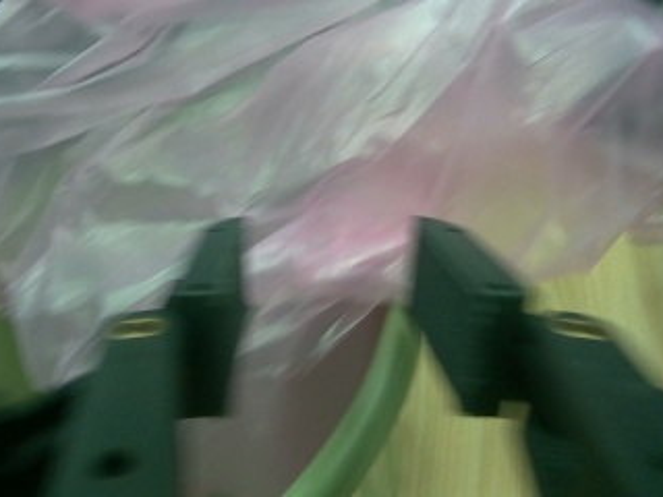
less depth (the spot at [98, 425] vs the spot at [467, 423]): spot at [98, 425]
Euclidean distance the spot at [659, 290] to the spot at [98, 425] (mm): 372
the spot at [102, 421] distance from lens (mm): 51
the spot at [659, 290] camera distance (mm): 325
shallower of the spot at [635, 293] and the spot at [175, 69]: spot at [175, 69]
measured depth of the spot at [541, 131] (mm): 131
